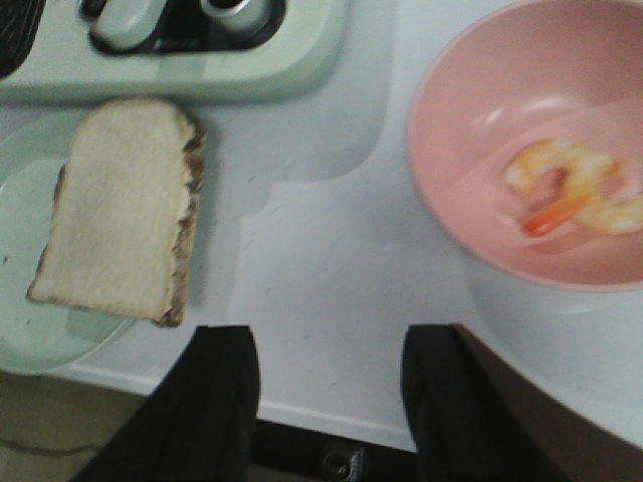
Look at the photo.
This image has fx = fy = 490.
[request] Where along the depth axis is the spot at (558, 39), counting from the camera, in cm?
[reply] about 23.6 cm
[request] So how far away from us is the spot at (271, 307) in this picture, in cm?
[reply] about 29.2 cm
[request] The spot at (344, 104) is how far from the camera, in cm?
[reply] about 31.1 cm
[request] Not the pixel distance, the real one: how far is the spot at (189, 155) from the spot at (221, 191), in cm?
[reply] about 3.9 cm
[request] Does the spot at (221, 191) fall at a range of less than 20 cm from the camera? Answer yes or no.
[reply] no
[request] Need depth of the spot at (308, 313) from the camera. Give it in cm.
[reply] about 28.4 cm
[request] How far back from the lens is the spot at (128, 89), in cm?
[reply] about 30.7 cm
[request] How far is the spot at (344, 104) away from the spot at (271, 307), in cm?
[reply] about 13.3 cm
